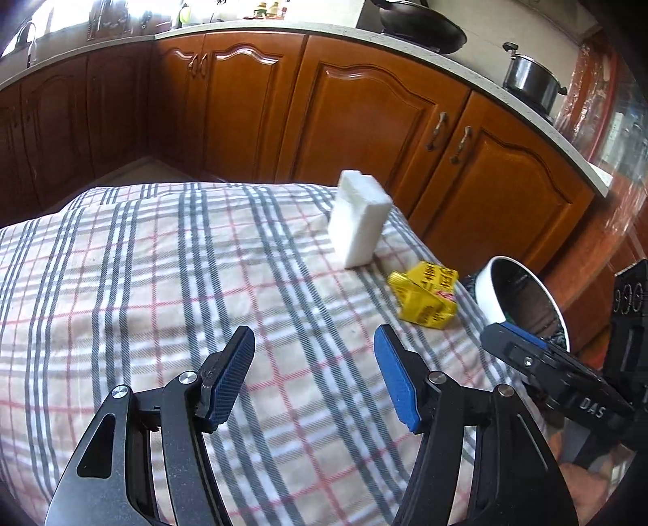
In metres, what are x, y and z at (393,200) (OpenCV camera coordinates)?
(0.232, -0.186, 0.670)

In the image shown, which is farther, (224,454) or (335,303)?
(335,303)

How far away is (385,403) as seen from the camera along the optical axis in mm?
154

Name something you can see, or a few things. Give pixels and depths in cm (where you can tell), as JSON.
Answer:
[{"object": "pot", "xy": [531, 79]}, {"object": "white-rimmed trash bin", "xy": [491, 283], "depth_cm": 24.5}, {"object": "plaid tablecloth", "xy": [161, 283], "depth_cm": 17.6}, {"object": "crumpled yellow wrapper", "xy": [425, 297], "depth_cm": 18.9}, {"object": "white box", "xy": [359, 218], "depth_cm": 19.1}, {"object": "pan", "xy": [421, 30]}]

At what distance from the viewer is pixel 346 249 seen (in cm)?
22.5

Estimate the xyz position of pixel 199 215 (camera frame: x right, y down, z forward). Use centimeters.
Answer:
(-11.6, -5.2, 23.5)

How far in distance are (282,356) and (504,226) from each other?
67.9cm

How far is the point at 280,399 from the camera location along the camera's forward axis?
5.66 inches

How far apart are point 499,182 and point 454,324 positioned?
51.1 centimetres

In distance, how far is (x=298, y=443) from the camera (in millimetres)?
125

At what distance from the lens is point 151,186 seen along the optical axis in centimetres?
35.1

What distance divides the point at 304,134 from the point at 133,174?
1.010 metres

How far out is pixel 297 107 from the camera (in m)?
0.635

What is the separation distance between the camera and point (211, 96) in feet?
2.390

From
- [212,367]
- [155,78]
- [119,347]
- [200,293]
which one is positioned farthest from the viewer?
[155,78]

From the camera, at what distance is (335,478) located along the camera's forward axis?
112mm

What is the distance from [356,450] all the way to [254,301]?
0.431 ft

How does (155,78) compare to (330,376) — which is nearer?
(330,376)
